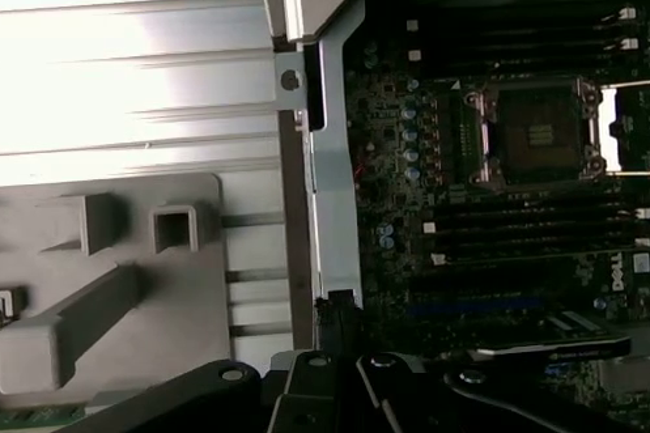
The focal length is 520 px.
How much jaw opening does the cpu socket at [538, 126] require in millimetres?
83 millimetres
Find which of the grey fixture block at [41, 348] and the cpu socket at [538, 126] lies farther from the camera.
The cpu socket
